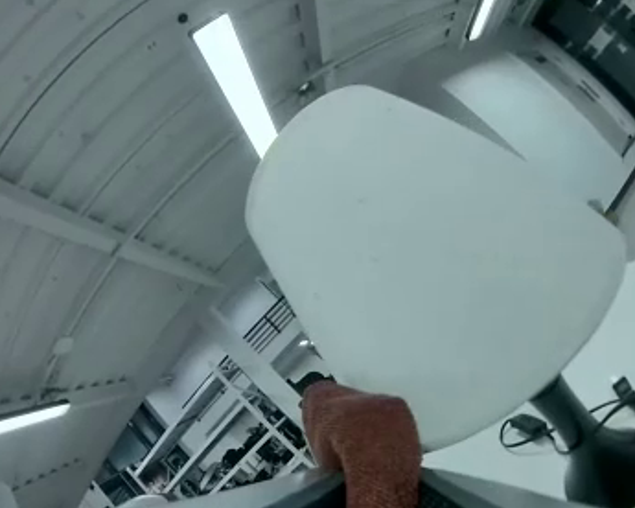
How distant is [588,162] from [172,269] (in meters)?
4.598

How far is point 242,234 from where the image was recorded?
139.26 inches

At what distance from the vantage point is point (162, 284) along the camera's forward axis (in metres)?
3.011

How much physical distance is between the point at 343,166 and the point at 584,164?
3.855 m

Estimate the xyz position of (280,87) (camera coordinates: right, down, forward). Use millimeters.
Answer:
(-344, -1402, 2349)

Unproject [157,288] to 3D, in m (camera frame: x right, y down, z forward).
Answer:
(-1.750, 0.293, 2.962)

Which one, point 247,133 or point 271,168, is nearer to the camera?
point 271,168

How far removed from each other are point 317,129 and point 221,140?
2.486 m

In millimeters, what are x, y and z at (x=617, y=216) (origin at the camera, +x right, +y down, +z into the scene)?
(3287, -705, 2121)

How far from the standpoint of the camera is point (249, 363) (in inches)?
127.72

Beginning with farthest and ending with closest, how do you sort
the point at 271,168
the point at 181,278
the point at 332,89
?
the point at 181,278 > the point at 332,89 > the point at 271,168

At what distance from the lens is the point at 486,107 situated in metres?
2.720

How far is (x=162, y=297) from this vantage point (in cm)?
313.5

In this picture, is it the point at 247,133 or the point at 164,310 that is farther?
the point at 164,310

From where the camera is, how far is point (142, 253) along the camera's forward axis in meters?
2.287

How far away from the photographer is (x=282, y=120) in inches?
104.87

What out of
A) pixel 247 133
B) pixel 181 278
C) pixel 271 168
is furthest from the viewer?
pixel 181 278

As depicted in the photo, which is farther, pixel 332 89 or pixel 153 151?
pixel 332 89

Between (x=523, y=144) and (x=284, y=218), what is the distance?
3.457 metres

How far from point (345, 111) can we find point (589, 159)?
3.964 meters

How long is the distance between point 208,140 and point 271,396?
2.688 m

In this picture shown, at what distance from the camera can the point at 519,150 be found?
2528 mm

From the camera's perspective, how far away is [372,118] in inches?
5.44
